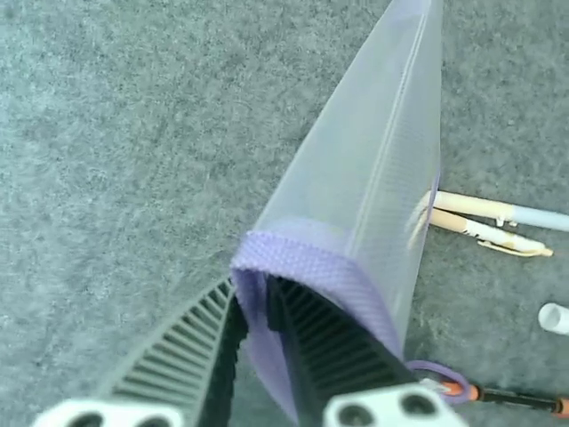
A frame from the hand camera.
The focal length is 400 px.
> Pixel x=439, y=390 from pixel x=118, y=125, distance, in m? Digits only.
0.278
> Checking: how far is pixel x=465, y=408 from my camera right now, in m? Digits only.
0.293
> Work out how far pixel x=523, y=50 is from the camera's viewpoint. (in m) Digits only.
0.300
> From the camera's point of view, is pixel x=118, y=125 or pixel x=300, y=304 farther away?
pixel x=118, y=125
> In this picture, how far from the camera is pixel x=316, y=369, in m? Digits only.
0.086
> What is the distance between the camera and pixel x=103, y=230, in m? Digits only.
0.241
